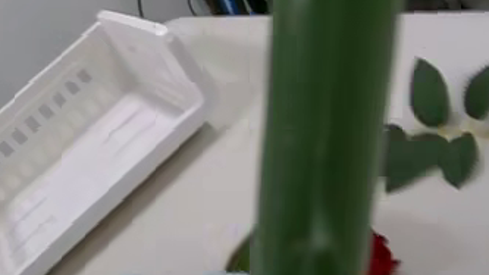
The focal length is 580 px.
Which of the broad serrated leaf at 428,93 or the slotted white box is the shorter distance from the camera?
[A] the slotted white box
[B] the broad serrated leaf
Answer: B
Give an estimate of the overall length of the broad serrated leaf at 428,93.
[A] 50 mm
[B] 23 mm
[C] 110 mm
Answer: A
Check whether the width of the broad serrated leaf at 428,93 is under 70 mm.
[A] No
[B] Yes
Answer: B
